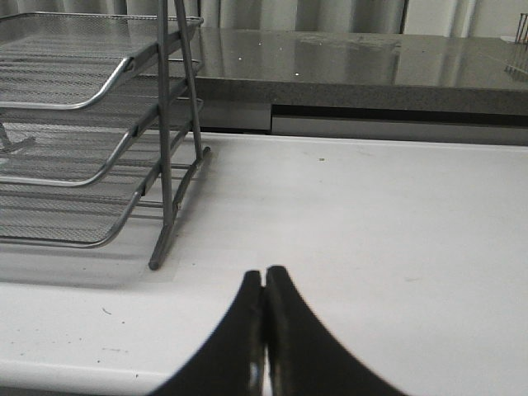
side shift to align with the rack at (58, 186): 6.4 inches to the left
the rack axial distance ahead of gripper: 7.9 inches
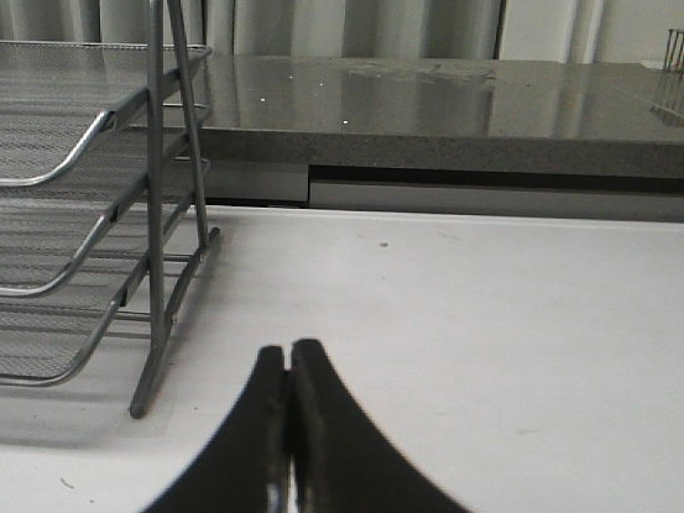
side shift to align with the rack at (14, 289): 6.0 inches to the left
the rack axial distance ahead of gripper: 7.9 inches
